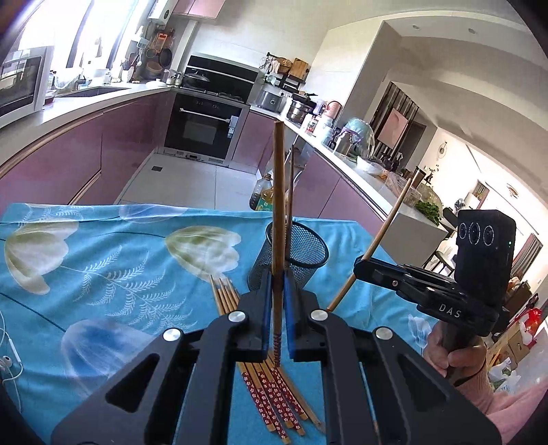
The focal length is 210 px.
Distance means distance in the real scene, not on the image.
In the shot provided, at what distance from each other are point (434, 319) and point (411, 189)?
725 mm

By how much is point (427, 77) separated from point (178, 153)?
11.232 feet

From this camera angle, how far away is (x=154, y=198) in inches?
58.67

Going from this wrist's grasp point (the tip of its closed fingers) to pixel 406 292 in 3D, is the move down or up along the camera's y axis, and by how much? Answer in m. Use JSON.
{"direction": "down", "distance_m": 0.024}

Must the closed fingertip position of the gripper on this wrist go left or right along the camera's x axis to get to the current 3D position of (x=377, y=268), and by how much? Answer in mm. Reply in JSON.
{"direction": "right", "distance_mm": 91}

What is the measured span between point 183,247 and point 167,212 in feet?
0.260

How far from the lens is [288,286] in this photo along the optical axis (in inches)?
4.15

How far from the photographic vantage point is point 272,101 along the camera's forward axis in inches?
87.98

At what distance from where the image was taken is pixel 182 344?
0.064 m

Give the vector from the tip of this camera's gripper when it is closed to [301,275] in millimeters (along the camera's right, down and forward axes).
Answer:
(33, 33, 128)

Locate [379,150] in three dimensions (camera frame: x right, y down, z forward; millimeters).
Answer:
(1925, -1329, 3437)

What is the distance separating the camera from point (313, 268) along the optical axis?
247 mm

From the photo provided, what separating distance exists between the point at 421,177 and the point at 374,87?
1.052m

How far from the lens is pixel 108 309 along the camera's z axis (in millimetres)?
175

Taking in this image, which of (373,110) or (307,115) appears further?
(373,110)

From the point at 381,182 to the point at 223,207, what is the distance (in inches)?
49.34

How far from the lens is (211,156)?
2317mm

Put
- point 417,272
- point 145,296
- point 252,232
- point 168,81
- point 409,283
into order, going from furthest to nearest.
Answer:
point 168,81 → point 252,232 → point 145,296 → point 417,272 → point 409,283

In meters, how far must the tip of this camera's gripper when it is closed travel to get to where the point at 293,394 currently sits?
0.178

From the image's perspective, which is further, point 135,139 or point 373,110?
point 373,110

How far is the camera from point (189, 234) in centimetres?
33.9

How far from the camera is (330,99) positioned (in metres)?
1.822

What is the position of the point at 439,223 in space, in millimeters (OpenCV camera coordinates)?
(920, 9, 927)

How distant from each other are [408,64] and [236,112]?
2466 millimetres

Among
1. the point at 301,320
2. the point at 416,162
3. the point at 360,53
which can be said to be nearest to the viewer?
the point at 301,320

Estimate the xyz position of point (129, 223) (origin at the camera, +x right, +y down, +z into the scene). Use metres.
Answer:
(-0.240, 0.004, 0.286)
